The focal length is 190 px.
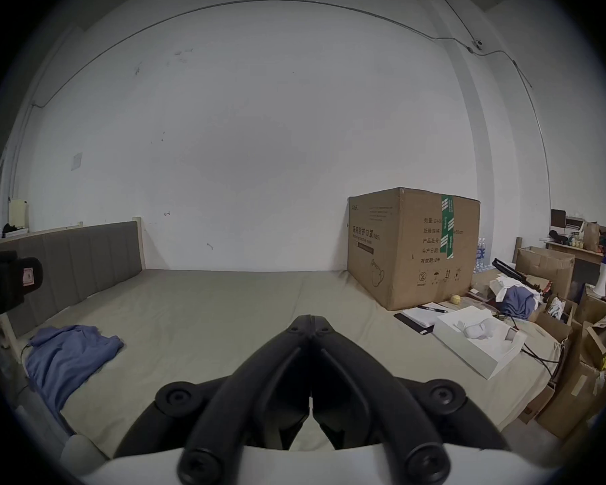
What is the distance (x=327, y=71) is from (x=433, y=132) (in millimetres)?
988

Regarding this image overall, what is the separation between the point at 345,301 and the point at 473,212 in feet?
2.496

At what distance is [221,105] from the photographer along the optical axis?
103.0 centimetres

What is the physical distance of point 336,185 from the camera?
3.933 feet

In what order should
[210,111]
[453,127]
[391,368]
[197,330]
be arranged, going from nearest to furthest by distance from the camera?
[391,368]
[197,330]
[210,111]
[453,127]

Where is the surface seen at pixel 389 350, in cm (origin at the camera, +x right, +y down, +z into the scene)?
(24.5, 31.2, 46.0)

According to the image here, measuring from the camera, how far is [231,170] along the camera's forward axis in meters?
1.118

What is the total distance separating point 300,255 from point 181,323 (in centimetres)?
83.1

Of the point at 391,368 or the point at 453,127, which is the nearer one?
the point at 391,368

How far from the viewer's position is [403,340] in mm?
493

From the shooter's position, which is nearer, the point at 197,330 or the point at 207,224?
the point at 197,330

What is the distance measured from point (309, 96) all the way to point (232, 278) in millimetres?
1302

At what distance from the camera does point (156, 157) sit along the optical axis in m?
1.031

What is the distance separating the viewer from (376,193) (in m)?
0.826

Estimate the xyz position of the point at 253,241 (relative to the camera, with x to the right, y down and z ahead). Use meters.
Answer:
(-0.314, -0.008, 1.201)

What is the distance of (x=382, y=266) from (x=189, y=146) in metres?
1.389

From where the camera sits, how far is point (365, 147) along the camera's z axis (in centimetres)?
116.9

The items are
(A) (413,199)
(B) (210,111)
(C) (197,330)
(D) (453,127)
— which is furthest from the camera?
(D) (453,127)

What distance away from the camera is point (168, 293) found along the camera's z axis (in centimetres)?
77.1

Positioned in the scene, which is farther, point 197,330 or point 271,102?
point 271,102

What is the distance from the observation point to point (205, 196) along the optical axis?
112.5cm

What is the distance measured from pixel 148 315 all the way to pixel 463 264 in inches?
54.60

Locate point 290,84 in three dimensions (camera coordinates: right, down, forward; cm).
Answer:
(-9.7, -111.7, 104.9)
